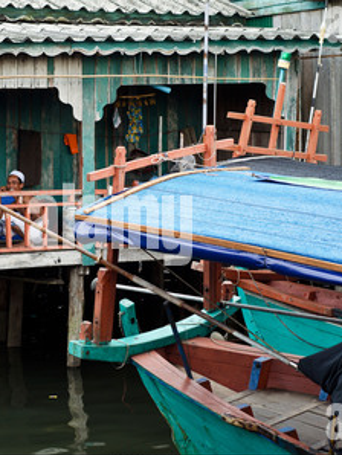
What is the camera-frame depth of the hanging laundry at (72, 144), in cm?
1879.7
